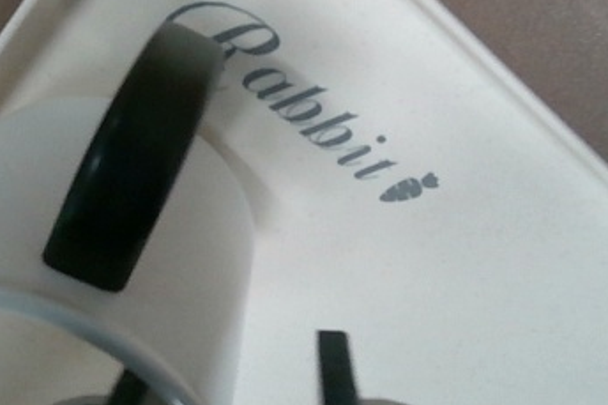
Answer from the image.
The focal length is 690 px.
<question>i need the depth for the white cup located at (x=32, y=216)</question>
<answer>127 millimeters.</answer>
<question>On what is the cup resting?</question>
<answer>On a tray</answer>
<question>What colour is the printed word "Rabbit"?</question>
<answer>The printed word is grey.</answer>
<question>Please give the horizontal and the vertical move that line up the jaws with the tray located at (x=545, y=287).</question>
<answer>Right 89 millimeters / up 12 millimeters.</answer>
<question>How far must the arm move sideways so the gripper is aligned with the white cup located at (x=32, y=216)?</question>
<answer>Left 36 millimeters.</answer>
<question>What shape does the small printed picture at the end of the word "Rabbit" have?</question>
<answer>The small printed picture has the shape of a carrot.</answer>
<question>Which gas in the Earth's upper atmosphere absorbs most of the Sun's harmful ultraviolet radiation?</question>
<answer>Ozone absorbs most of the Sun's harmful ultraviolet radiation.</answer>
